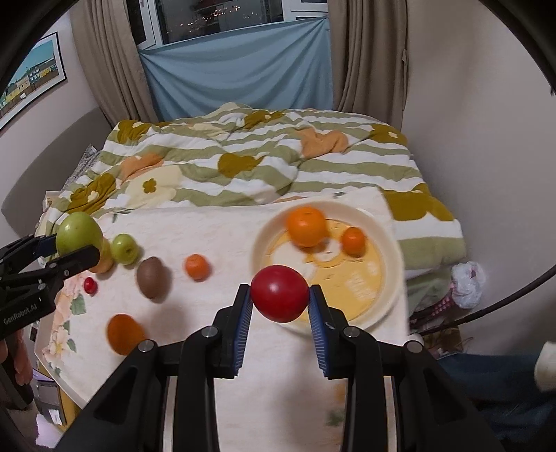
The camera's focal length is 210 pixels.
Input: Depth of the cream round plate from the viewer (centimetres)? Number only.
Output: 31.4
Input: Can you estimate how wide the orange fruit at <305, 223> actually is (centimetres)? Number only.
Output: 5.2
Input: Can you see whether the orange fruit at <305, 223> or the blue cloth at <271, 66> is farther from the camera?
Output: blue cloth
